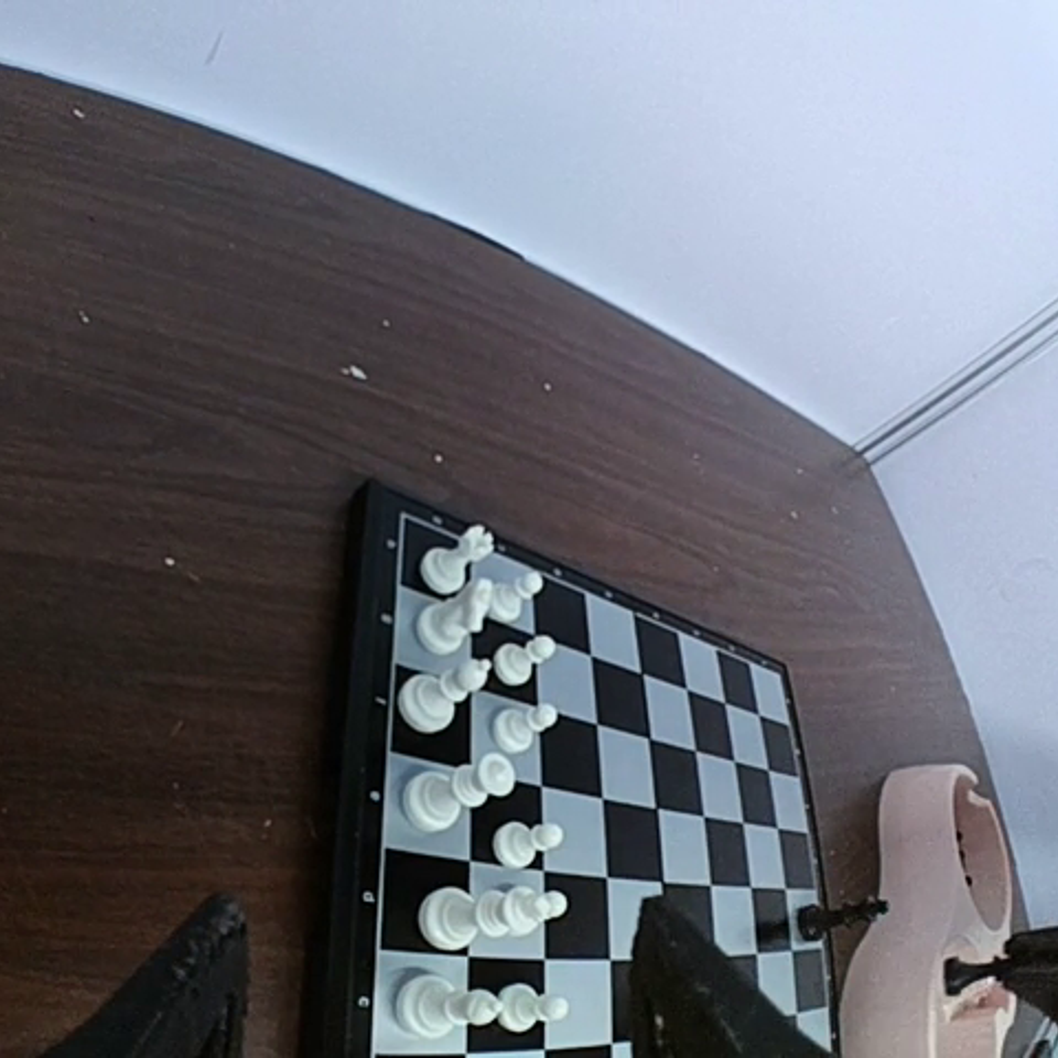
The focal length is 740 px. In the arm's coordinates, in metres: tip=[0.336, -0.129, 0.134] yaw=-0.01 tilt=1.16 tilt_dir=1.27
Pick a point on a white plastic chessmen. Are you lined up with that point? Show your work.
White plastic chessmen: at (426, 695)
Spot straight below the gripper: (195, 967)
Error right in the picture ≈ 0.057 m
Error up in the picture ≈ 0.093 m
Picture right, in the arm's axes = (cos(yaw), sin(yaw)) = (cos(-0.01), sin(-0.01)) = (1.000, -0.010)
Picture up, in the arm's axes = (-sin(yaw), cos(yaw)) = (0.010, 1.000)
Move = error right × picture right + error up × picture up = 0.057 × (1.000, -0.010) + 0.093 × (0.010, 1.000) = (0.058, 0.092) m
New position = tip + move = (0.336, -0.129) + (0.058, 0.092) = (0.394, -0.037) m
Distance to move = √(0.058² + 0.092²) = 0.109 m
Lined up (within 0.02 m)? 0.109 ≥ 0.02, so no
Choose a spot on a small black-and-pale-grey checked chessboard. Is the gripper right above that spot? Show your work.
Small black-and-pale-grey checked chessboard: at (666, 770)
Spot straight below the gripper: (195, 967)
Error right in the picture ≈ 0.186 m
Error up in the picture ≈ 0.093 m
Picture right, in the arm's axes = (cos(yaw), sin(yaw)) = (cos(-0.01), sin(-0.01)) = (1.000, -0.010)
Picture up, in the arm's axes = (-sin(yaw), cos(yaw)) = (0.010, 1.000)
Move = error right × picture right + error up × picture up = 0.186 × (1.000, -0.010) + 0.093 × (0.010, 1.000) = (0.187, 0.091) m
New position = tip + move = (0.336, -0.129) + (0.187, 0.091) = (0.523, -0.038) m
Distance to move = √(0.187² + 0.091²) = 0.208 m
Lined up (within 0.02 m)? 0.208 ≥ 0.02, so no
